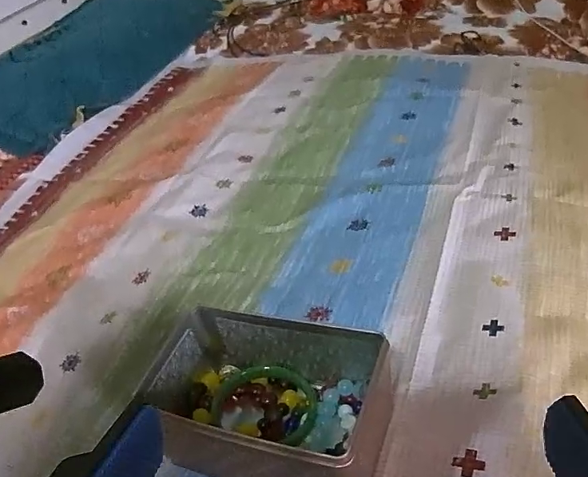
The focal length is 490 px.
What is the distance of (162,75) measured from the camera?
0.978 metres

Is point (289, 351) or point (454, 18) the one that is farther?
point (454, 18)

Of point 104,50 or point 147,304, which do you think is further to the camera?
point 104,50

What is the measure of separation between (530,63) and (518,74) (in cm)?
6.5

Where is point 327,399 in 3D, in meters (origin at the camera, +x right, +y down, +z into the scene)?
(0.022, 0.109, 0.322)

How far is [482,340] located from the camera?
333mm

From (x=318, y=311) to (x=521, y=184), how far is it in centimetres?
25.2

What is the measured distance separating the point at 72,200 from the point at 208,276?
31.5 centimetres

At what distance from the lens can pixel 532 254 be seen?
389mm

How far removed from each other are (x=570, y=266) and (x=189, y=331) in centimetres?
31.1

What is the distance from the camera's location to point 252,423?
1.062ft

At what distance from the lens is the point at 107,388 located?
1.204ft

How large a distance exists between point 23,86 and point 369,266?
810mm

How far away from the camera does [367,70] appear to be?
2.540 feet

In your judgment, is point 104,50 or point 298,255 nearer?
point 298,255

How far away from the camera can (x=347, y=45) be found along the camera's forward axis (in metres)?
0.891

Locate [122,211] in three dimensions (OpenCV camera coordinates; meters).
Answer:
(-0.213, -0.035, 0.585)

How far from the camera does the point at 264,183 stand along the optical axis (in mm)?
574

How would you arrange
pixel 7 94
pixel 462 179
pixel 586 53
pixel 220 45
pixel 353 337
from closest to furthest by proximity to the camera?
pixel 353 337, pixel 462 179, pixel 586 53, pixel 7 94, pixel 220 45

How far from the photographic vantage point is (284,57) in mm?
925

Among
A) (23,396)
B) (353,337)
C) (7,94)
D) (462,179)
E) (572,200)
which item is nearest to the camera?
(23,396)

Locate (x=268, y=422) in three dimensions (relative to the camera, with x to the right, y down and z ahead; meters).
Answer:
(-0.019, 0.125, 0.321)

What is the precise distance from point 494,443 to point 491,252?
7.41 inches
